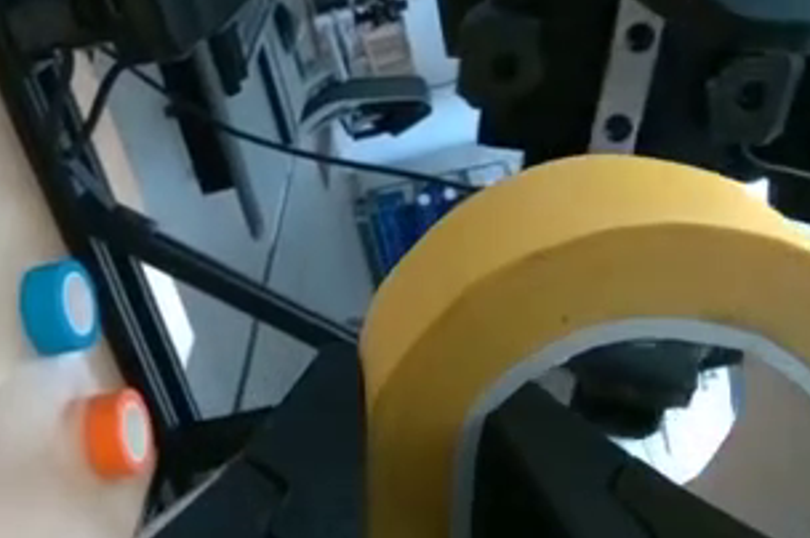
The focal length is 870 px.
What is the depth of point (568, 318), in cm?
8.3
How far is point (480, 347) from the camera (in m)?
0.084
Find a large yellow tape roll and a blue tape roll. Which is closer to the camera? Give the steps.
Large yellow tape roll: pixel (614, 249), depth: about 8.0 cm
Blue tape roll: pixel (57, 288), depth: about 55.1 cm
Comparison: 8.0 < 55.1
Answer: large yellow tape roll
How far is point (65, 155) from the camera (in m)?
0.608
